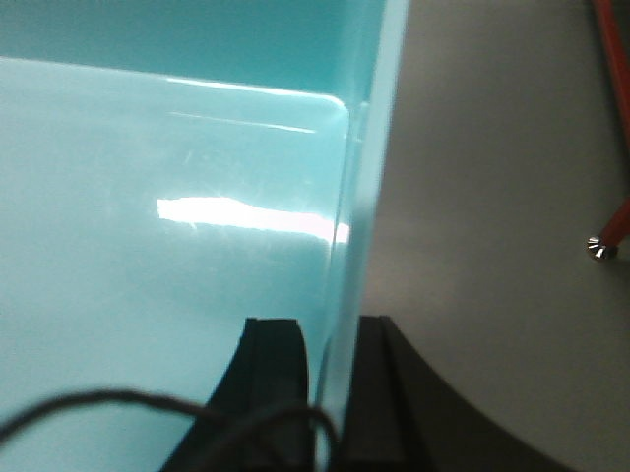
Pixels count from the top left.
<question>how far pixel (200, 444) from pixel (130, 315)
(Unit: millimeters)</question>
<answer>133 mm</answer>
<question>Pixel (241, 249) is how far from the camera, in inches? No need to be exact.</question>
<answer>8 in</answer>
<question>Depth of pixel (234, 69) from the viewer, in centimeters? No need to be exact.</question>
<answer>21 cm</answer>
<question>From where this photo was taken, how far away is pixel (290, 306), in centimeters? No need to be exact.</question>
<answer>19 cm</answer>
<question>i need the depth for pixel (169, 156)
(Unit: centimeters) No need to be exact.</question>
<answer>21 cm</answer>
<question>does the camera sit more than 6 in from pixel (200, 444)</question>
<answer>No</answer>
